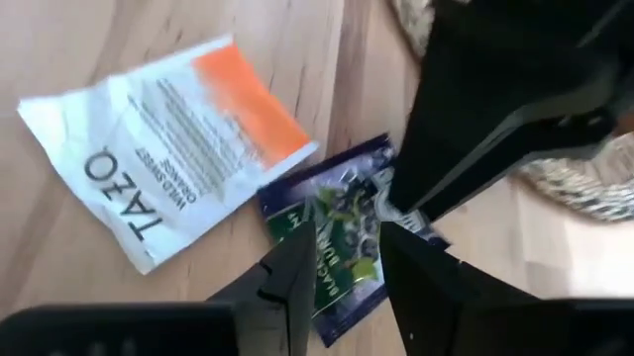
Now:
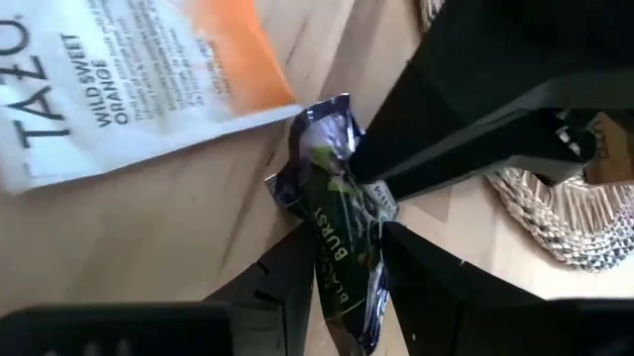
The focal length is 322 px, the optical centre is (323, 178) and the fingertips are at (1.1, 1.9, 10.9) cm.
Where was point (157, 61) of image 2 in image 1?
[201, 146]
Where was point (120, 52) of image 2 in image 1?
[175, 149]
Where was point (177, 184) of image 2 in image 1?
[233, 242]
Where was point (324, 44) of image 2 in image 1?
[322, 87]
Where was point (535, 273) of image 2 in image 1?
[572, 238]
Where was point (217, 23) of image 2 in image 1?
[234, 100]
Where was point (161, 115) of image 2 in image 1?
[217, 186]
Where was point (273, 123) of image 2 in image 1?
[297, 165]
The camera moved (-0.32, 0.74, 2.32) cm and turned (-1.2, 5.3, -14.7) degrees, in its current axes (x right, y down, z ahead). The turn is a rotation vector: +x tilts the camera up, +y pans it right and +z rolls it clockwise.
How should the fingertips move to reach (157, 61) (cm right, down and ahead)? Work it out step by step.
Match in image 1: (201, 146)
Lens distortion: small
Without the rotation = (201, 146) rotated by (1.2, -5.3, 14.7) degrees = (179, 103)
Disparity in y = 103 - 61 = 42 px
Pixels from centre = 103 - 178 = -75 px
Depth = (focal length × move down - pixels from centre × move ahead) / disparity = (322 × 0.74 - (-75) × 2.32) / 42 = (238.28 - (-174)) / 42 = 412.28 / 42 = 9.8 cm
Right of the camera = (x - centre x) × depth / focal length = (157 - 323) × 9.8 / 322 = -5.1 cm
Down from the camera = (y - centre y) × depth / focal length = (61 - 178) × 9.8 / 322 = -3.6 cm
Offset = (right, down, depth) - fingertips = (-5.1, -3.6, 9.8) - (1.1, 1.9, 10.9) = (-6.2, -5.5, -1.1) cm
Between the fingers? no
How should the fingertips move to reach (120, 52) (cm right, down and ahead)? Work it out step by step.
Match in image 1: (175, 149)
Lens distortion: small
Without the rotation = (175, 149) rotated by (1.2, -5.3, 14.7) degrees = (151, 98)
Disparity in y = 98 - 52 = 46 px
Pixels from centre = 98 - 178 = -80 px
Depth = (focal length × move down - pixels from centre × move ahead) / disparity = (322 × 0.74 - (-80) × 2.32) / 46 = (238.28 - (-185.6)) / 46 = 423.88 / 46 = 9.2 cm
Right of the camera = (x - centre x) × depth / focal length = (120 - 323) × 9.2 / 322 = -5.8 cm
Down from the camera = (y - centre y) × depth / focal length = (52 - 178) × 9.2 / 322 = -3.6 cm
Offset = (right, down, depth) - fingertips = (-5.8, -3.6, 9.2) - (1.1, 1.9, 10.9) = (-6.9, -5.5, -1.7) cm
Between the fingers? no
